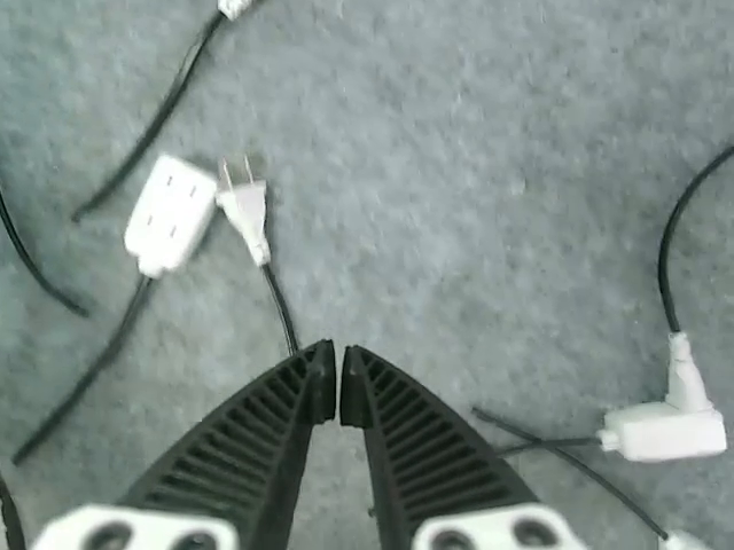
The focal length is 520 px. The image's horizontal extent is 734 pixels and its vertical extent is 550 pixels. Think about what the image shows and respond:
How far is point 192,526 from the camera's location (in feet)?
0.24

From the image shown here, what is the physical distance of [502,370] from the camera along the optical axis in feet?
0.92

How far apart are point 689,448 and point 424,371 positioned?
0.13 meters

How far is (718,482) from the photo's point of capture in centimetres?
29.1

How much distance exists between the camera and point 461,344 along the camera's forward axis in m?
0.28

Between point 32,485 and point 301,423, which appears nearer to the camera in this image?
point 301,423

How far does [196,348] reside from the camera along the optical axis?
278mm

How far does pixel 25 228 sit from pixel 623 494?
1.144 feet

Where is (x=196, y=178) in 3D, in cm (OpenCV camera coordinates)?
(-8.2, -4.5, 25.8)

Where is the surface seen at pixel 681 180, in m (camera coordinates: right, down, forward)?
(0.165, -0.046, 0.269)

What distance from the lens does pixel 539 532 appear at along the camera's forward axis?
0.244 ft

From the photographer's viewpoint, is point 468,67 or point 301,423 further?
point 468,67

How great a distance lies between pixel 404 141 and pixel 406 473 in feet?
0.67

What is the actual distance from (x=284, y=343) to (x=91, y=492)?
137 mm

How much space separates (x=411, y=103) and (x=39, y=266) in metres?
0.21

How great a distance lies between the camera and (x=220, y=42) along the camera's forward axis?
0.26 metres

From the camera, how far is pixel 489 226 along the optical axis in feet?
0.89

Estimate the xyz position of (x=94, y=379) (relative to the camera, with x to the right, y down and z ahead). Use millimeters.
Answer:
(-143, 59, 280)

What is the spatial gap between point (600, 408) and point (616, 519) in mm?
66

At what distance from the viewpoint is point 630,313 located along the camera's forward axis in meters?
0.28
